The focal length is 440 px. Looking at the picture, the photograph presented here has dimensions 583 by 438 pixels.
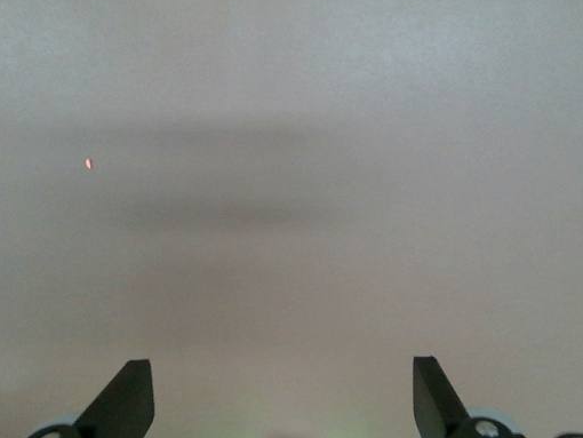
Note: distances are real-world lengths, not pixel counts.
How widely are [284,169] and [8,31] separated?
39.8 cm

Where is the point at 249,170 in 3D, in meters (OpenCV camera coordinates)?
(-0.056, -0.066, 0.604)

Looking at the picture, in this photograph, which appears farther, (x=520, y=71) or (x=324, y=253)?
(x=324, y=253)

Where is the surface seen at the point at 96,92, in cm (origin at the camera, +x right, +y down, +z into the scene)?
(-25.8, -16.9, 59.0)

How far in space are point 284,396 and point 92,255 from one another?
36.7cm

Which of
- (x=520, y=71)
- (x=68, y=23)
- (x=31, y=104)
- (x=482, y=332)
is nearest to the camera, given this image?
(x=520, y=71)

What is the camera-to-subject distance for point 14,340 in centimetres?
73.1

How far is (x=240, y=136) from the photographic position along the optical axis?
1.937 ft

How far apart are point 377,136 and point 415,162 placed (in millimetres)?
62

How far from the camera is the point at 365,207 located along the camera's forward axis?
0.604 meters

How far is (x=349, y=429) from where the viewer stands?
724 millimetres

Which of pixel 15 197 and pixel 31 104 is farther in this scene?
pixel 15 197

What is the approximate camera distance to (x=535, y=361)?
0.652m

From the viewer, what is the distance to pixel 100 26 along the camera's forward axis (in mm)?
563

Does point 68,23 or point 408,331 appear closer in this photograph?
point 68,23

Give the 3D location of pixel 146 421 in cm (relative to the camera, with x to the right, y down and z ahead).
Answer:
(-4.7, 6.7, 15.0)

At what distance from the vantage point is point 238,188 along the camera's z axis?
613 mm

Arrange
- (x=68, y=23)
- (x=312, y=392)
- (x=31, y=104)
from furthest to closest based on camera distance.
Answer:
1. (x=312, y=392)
2. (x=31, y=104)
3. (x=68, y=23)

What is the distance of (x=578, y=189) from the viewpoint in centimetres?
56.6

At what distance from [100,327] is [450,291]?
53.7 centimetres

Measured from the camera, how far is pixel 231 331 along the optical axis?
2.251ft

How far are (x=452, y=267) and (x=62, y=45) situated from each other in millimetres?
602

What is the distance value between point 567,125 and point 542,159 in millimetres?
52
